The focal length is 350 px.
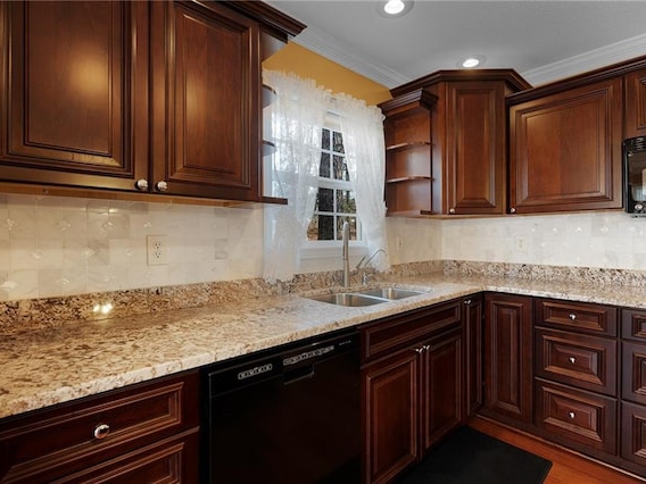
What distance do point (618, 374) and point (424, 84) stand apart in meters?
2.21

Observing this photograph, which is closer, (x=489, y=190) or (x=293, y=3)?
(x=293, y=3)

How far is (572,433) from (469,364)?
66 centimetres

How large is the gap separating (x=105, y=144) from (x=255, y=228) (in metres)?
0.89

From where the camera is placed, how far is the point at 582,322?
1.97 metres

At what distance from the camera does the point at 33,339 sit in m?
1.20

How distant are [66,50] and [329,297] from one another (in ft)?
5.35

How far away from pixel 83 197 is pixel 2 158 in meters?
0.41

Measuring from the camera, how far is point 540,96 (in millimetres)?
2388

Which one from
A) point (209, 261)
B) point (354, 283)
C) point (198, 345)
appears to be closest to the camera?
point (198, 345)

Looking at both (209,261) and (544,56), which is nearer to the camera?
(209,261)

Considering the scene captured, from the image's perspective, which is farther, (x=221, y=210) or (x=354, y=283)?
(x=354, y=283)

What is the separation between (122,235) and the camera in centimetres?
154

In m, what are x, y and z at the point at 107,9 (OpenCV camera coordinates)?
(-0.72, -0.78, 1.20)

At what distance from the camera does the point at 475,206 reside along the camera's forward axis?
2536mm

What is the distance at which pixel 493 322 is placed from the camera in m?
2.34

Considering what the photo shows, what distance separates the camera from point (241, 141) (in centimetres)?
153

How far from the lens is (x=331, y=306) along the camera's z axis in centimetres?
170

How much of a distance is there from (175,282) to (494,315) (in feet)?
6.51

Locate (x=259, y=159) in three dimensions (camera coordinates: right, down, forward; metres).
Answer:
(-0.28, -0.37, 1.60)

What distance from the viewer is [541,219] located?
106 inches

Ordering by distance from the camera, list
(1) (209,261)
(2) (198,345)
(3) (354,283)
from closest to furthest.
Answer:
(2) (198,345)
(1) (209,261)
(3) (354,283)

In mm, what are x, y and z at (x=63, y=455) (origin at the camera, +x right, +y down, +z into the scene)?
(-618, 508, 859)
